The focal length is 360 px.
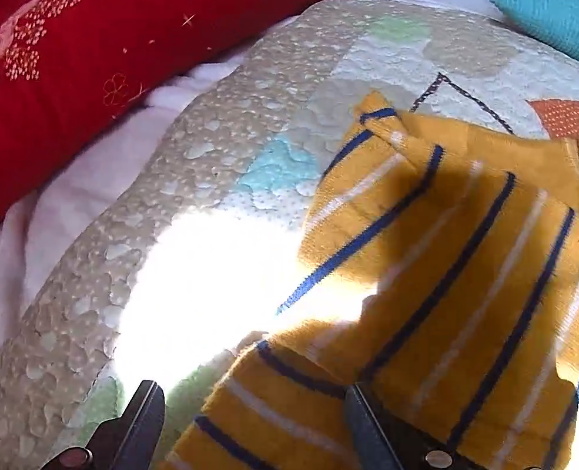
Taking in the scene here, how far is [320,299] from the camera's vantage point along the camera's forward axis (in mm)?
153

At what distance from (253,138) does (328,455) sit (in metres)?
0.204

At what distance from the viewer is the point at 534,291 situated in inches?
5.43

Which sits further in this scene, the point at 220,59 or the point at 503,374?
the point at 220,59

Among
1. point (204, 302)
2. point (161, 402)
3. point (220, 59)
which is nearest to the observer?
point (161, 402)

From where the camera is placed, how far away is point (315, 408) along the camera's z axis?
12.9 cm

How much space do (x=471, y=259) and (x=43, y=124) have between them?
32.9cm

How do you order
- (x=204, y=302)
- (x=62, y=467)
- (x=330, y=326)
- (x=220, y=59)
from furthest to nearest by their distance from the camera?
1. (x=220, y=59)
2. (x=204, y=302)
3. (x=330, y=326)
4. (x=62, y=467)

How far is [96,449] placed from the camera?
6.8 centimetres

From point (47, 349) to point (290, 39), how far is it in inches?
14.41

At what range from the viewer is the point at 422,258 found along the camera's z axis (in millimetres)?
156

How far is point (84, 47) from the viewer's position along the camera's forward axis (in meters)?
0.250

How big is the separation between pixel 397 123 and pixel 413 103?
0.097 metres

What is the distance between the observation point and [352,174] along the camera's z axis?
0.178 meters

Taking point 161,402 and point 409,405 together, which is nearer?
point 161,402

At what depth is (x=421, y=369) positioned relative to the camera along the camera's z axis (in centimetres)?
13.0

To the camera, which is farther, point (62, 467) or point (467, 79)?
point (467, 79)

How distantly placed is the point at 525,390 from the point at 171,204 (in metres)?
0.219

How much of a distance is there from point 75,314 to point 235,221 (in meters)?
0.111

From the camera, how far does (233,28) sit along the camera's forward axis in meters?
0.350

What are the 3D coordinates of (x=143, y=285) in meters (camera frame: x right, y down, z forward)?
(-0.081, 0.027, 0.188)

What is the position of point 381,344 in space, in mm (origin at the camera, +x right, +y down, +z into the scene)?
(38, 43, 139)

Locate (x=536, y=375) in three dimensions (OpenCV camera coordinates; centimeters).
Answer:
(10.7, 5.3, 11.8)
